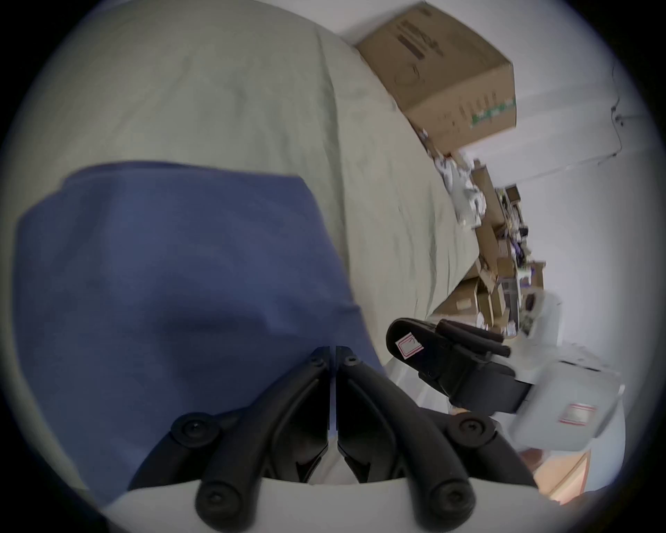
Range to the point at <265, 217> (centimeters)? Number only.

13.7

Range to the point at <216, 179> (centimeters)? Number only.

11.5

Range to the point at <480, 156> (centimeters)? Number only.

184.8

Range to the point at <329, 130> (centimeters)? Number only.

21.1

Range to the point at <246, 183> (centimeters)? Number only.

13.1

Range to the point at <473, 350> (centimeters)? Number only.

10.7

